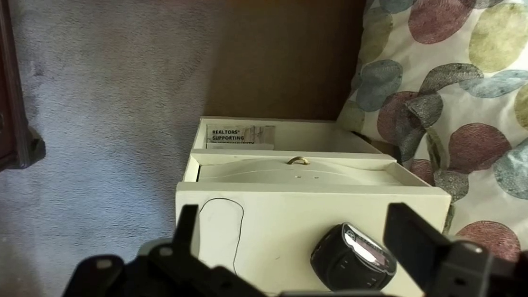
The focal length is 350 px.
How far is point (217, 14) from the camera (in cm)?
110.4
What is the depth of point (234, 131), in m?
1.138
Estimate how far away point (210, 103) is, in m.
1.197
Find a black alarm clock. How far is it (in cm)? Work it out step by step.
Position in the image: (353, 264)
Edges: (319, 241), (383, 287)
Size in pixels = √((383 − 319)² + (287 − 241)²) = 79 px
Real size ≈ 12.4 cm
Depth = focal length × real size ÷ size in pixels = 350 × 12.4 ÷ 79 = 54.9 cm
